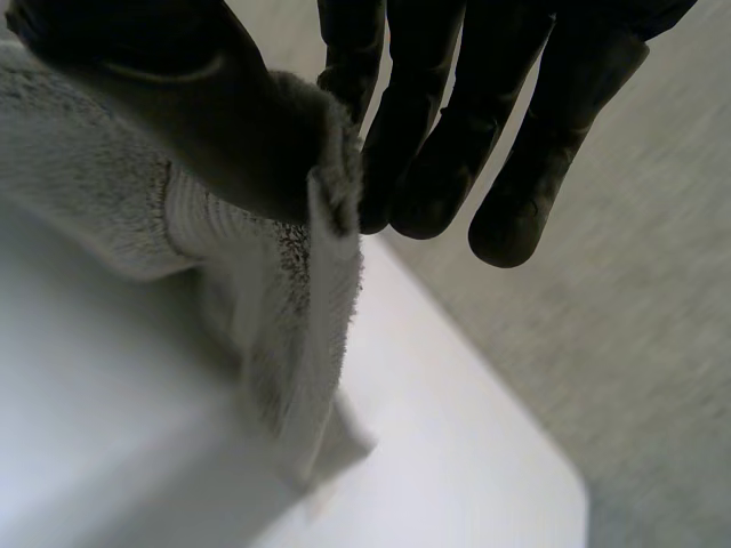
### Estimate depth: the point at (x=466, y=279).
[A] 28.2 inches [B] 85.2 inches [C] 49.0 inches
A

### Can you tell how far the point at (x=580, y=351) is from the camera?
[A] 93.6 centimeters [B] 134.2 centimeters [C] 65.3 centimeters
C

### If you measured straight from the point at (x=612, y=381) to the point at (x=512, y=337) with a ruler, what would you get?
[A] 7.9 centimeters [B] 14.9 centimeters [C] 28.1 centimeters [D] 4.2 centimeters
B

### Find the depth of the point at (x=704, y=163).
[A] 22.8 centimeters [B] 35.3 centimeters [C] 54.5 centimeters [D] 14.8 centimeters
C

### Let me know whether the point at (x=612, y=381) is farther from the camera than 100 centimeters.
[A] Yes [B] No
B

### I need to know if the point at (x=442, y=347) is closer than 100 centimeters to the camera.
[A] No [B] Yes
B

